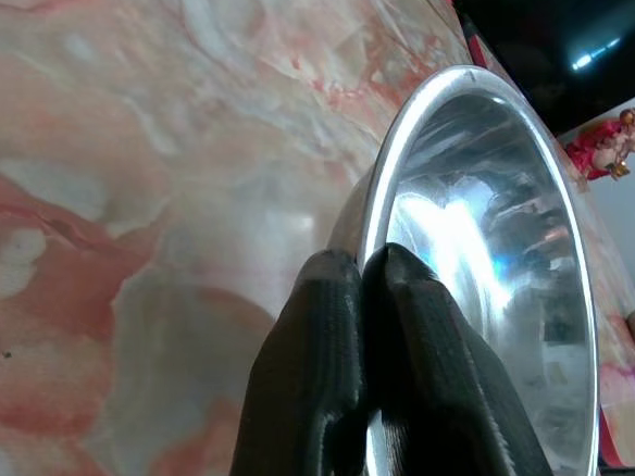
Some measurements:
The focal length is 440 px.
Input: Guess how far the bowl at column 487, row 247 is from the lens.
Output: approximately 21cm
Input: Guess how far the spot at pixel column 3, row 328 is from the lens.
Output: approximately 13cm
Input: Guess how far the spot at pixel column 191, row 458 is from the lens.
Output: approximately 15cm
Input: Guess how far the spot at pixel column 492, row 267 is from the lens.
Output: approximately 21cm
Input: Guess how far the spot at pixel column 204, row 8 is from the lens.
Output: approximately 25cm
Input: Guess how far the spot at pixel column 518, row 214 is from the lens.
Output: approximately 20cm
